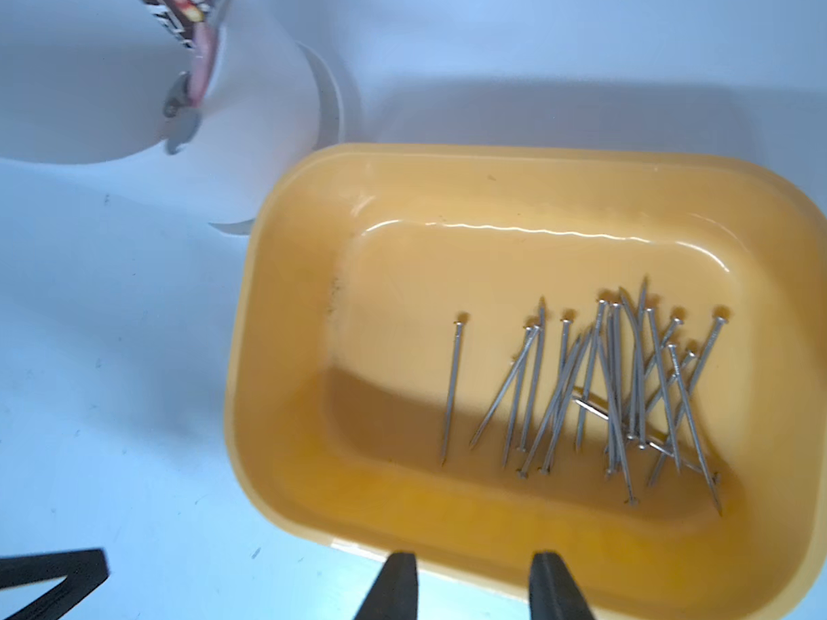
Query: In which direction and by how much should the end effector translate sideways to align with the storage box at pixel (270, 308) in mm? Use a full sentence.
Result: The side-to-side move that centers the gripper on the storage box is 98 mm to the left.
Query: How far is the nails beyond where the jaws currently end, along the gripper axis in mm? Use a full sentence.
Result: Depth-wise, along the approach, the nails lie in front of the fingers by 127 mm.
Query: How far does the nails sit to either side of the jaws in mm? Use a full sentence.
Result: Laterally, the nails lie away from the gripper tips by 57 mm to the right.
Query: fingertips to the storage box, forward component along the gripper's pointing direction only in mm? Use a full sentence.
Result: The forward distance from the fingertips along the tool axis to the storage box is 136 mm.
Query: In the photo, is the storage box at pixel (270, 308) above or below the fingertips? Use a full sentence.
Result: In the photo, the storage box at pixel (270, 308) is above the fingertips.
